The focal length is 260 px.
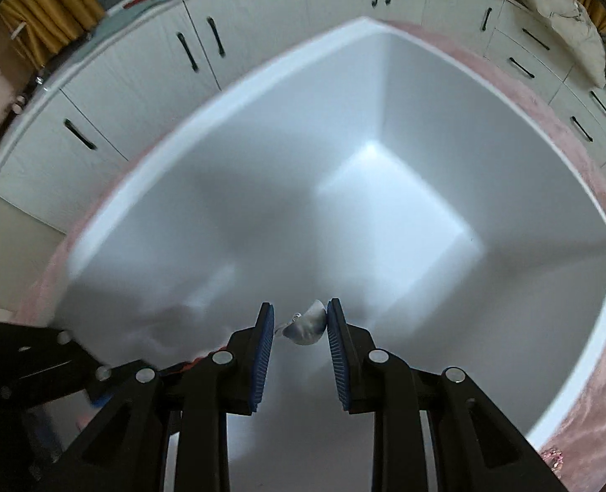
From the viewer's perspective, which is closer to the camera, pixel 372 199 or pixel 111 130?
pixel 372 199

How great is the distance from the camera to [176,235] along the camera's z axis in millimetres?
116

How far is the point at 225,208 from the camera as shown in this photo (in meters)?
0.128

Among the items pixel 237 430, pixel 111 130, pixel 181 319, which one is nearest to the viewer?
pixel 237 430

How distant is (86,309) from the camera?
97 millimetres

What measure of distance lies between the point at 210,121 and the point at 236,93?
16 mm

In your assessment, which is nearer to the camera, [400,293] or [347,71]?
[347,71]

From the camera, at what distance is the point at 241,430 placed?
5.65 inches

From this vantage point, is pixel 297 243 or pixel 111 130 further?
pixel 111 130

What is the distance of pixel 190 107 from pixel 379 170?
68.8 centimetres

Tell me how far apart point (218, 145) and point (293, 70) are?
44 mm

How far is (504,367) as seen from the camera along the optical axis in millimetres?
125

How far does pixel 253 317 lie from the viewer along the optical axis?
16.3cm

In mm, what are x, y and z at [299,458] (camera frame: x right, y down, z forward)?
(-2, 148, 132)

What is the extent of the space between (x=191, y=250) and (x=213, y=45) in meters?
0.666

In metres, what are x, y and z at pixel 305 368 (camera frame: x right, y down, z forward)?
(0.002, 0.078, 0.150)

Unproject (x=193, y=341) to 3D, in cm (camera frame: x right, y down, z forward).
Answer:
(-7.9, 7.0, 16.4)

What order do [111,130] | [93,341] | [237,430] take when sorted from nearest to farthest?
[93,341]
[237,430]
[111,130]

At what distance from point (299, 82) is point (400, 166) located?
10.7 cm

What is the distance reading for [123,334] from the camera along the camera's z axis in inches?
5.51

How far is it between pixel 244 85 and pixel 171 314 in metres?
0.160

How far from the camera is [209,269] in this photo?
0.540 feet

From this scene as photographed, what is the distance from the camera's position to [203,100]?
0.630m
